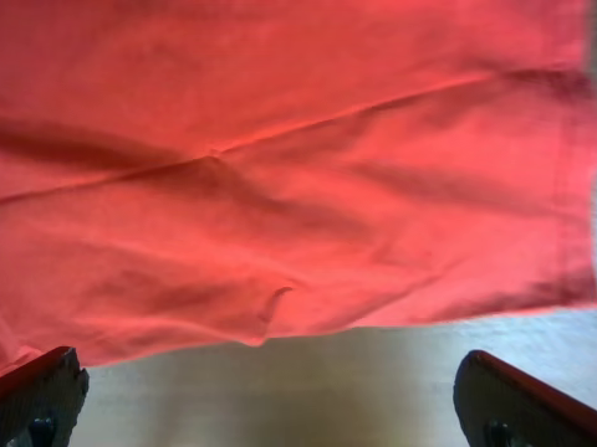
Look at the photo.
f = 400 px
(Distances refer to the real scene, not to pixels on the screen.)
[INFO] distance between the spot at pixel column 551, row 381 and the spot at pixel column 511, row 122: 174 millimeters
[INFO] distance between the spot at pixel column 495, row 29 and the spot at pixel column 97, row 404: 339 millimeters
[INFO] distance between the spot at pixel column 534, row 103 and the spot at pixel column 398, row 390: 190 millimeters
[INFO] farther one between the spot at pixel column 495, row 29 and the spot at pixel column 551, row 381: The spot at pixel column 551, row 381
